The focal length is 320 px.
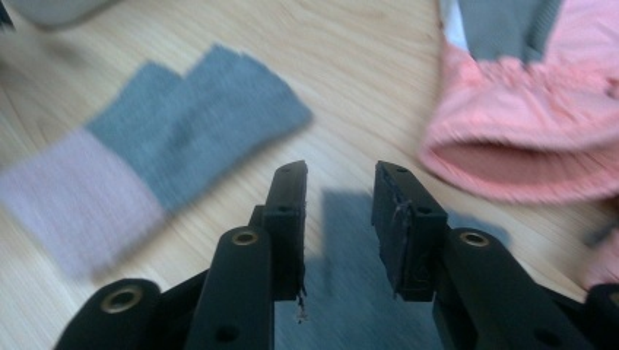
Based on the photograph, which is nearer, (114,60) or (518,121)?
(518,121)

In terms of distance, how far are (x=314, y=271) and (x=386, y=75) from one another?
0.464 ft

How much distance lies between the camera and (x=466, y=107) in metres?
0.152

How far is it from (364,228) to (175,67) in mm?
172

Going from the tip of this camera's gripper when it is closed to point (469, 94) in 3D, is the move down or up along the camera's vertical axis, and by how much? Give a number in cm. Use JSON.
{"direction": "up", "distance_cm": 4.7}

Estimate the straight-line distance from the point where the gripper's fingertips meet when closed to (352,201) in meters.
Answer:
0.064

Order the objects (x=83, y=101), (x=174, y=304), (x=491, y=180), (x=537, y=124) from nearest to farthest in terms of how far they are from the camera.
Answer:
(x=174, y=304)
(x=537, y=124)
(x=491, y=180)
(x=83, y=101)

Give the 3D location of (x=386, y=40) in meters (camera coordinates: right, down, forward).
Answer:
(0.057, -0.099, 0.232)

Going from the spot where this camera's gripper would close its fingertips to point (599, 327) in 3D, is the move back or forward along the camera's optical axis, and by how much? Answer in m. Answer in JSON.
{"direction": "back", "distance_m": 0.056}

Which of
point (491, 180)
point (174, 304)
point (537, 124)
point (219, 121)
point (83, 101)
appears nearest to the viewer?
point (174, 304)

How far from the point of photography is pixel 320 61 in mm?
223

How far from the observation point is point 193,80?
206 mm

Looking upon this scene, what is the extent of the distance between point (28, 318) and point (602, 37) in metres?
0.321

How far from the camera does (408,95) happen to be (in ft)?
0.681

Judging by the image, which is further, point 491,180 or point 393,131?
point 393,131

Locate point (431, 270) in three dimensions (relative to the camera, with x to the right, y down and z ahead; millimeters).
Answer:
(28, 22, 72)

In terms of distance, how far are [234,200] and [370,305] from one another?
3.49 inches

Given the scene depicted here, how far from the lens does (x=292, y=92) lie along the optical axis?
7.91 inches

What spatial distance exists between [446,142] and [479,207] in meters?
0.047

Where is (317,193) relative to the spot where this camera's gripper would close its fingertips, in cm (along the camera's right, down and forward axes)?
(-0.4, 0.4, 6.5)

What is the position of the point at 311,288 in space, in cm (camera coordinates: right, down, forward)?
(0.1, 5.2, 14.5)

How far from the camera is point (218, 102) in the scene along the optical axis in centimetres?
19.5

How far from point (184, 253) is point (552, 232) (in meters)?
0.190

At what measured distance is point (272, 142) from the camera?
0.634 ft

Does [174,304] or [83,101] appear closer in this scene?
[174,304]

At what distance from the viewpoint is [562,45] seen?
6.63 inches

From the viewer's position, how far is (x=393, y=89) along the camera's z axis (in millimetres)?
210
